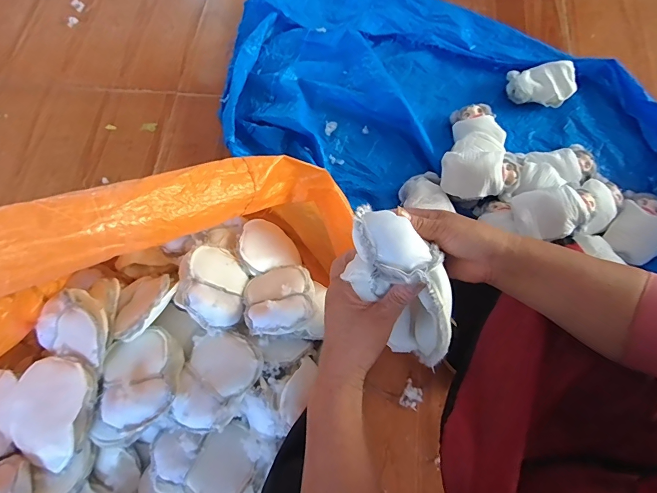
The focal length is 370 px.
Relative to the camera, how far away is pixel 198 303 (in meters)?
0.696

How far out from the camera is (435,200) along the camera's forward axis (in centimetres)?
91.1

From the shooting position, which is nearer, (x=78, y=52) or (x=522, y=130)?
(x=522, y=130)

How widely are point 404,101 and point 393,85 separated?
2.76 inches

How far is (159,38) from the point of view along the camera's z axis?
1211mm

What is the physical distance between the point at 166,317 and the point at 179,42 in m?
0.940

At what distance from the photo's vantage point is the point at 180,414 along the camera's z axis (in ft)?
2.100

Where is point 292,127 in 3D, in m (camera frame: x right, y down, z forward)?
(-0.096, -0.318, 0.992)

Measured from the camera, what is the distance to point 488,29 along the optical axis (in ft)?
3.717

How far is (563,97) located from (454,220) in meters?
0.887

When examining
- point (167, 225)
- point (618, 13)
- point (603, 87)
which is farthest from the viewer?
point (618, 13)

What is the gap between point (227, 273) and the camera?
778mm

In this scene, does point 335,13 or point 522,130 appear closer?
point 522,130

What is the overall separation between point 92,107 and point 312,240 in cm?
82.5

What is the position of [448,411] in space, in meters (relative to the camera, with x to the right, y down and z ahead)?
(0.183, 0.252, 0.560)

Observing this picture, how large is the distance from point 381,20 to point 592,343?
112.8 cm

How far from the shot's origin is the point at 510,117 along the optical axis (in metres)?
1.050

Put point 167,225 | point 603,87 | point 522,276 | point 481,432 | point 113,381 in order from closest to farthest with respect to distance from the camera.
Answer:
point 522,276 → point 481,432 → point 167,225 → point 113,381 → point 603,87

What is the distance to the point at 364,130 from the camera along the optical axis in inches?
41.22

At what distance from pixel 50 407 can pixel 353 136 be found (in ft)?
2.953

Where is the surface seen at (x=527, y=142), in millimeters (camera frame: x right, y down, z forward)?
(550, -287, 1024)

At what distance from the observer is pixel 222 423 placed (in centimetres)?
65.2

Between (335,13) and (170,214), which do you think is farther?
(335,13)
